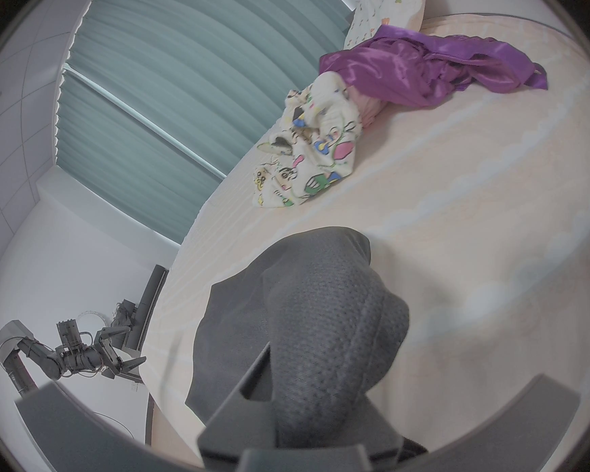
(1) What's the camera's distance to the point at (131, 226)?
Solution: 197.1 centimetres.
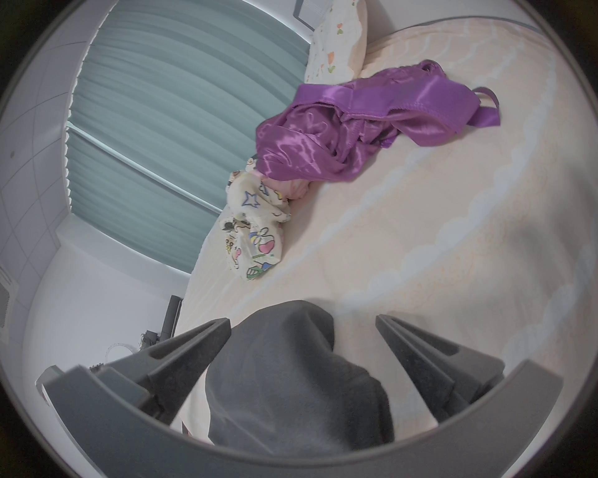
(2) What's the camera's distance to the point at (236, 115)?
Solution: 109.6 centimetres.
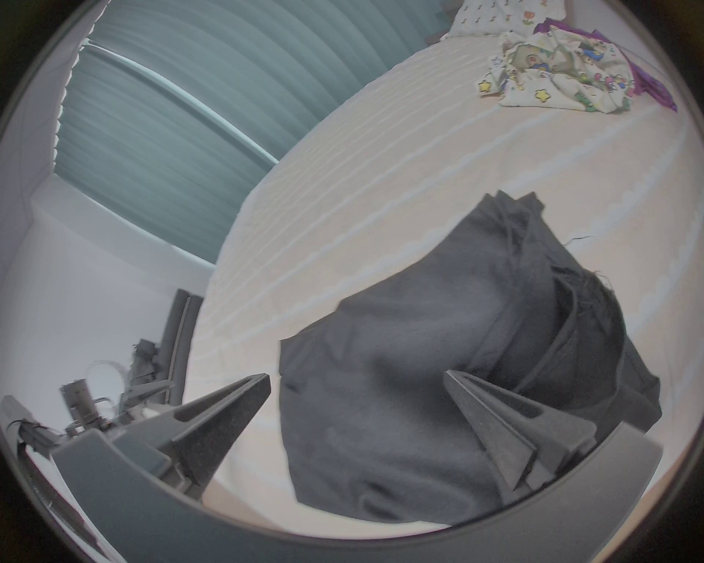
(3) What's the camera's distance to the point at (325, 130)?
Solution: 67.3 centimetres.
